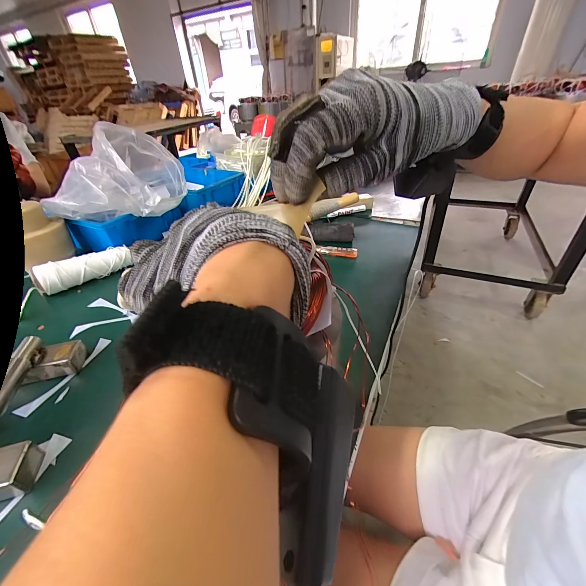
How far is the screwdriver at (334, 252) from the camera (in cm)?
56.4
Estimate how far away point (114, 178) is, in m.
0.508
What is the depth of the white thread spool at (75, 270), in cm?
52.3
